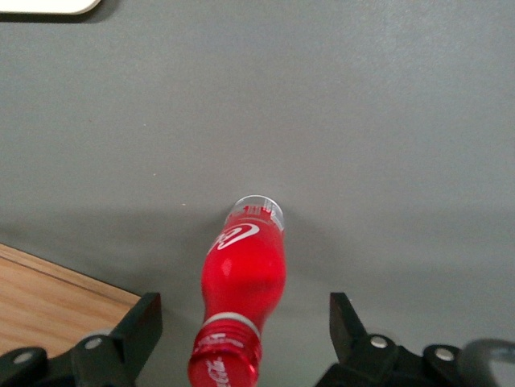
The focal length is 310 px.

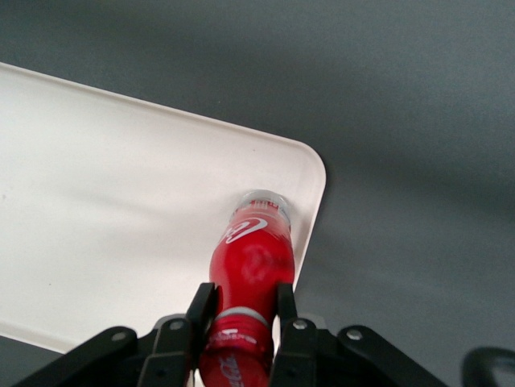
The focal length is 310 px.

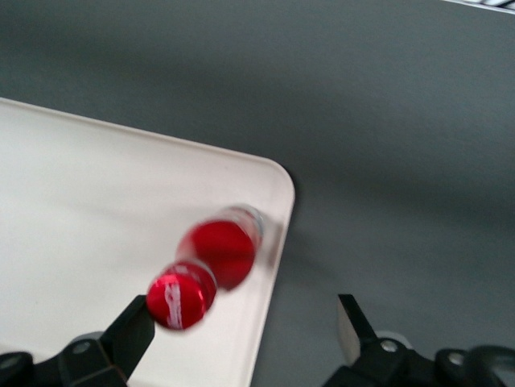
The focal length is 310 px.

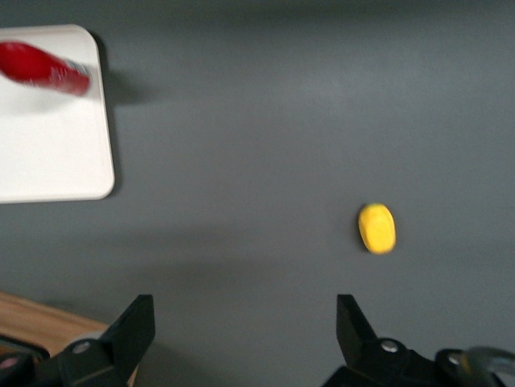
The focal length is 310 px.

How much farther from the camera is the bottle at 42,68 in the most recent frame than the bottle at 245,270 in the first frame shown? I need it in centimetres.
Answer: 22.5 centimeters
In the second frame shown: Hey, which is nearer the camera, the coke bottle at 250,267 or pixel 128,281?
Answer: the coke bottle at 250,267
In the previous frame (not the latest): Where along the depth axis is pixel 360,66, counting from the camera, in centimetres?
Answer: ~30.3 centimeters
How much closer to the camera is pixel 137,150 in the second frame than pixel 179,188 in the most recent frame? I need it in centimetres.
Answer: 22.1 centimeters
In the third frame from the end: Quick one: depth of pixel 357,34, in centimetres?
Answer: ~28.3 centimeters
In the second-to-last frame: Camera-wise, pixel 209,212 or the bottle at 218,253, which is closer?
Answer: the bottle at 218,253
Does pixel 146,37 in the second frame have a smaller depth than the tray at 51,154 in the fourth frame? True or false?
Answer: true
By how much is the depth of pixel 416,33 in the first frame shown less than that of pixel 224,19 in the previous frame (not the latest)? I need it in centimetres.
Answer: 4.7 centimeters
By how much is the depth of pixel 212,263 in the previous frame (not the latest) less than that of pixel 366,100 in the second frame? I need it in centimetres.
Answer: 11.1 centimeters
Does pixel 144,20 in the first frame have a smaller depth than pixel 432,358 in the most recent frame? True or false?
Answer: true
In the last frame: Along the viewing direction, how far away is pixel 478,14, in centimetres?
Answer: ~46.5 centimeters
